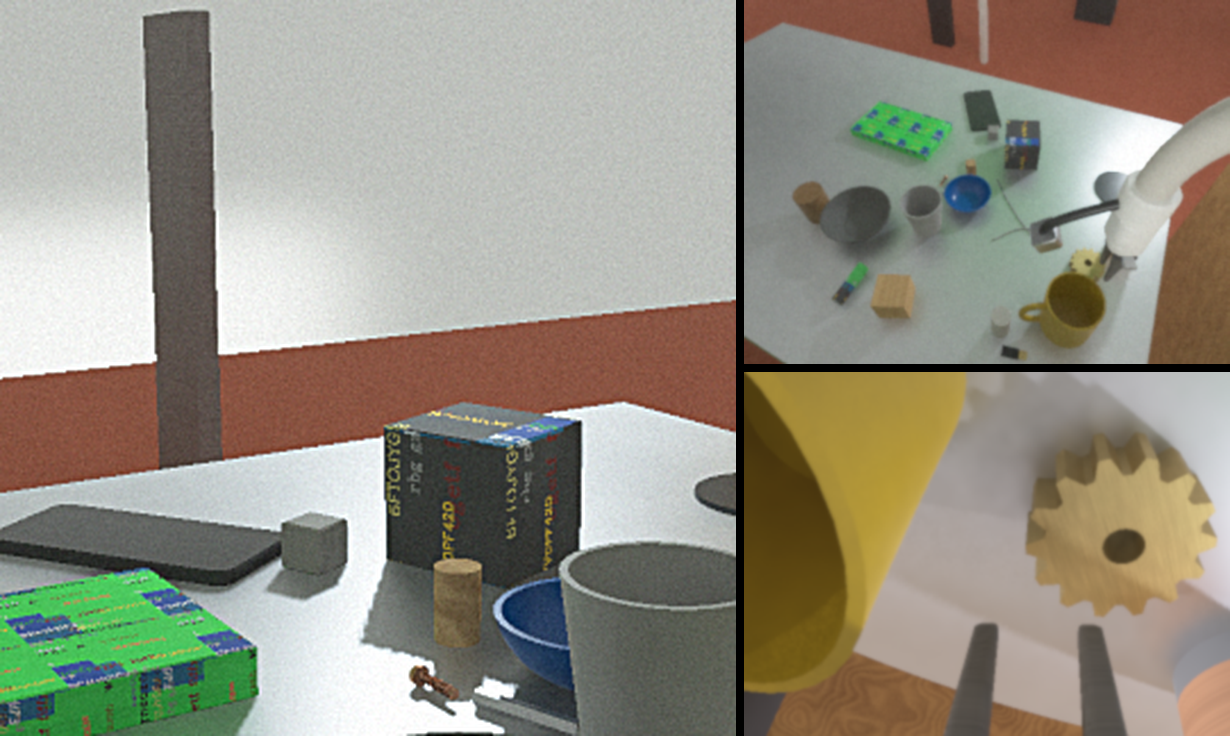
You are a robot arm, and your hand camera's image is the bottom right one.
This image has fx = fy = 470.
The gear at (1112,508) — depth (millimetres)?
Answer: around 130 mm
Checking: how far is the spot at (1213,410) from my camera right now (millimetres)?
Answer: around 126 mm
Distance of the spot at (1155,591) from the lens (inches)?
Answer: around 5.8 in
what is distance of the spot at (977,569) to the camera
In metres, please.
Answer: around 0.174 m
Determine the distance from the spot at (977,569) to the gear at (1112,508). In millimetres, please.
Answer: around 62 mm
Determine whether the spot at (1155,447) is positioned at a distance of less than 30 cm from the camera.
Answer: yes
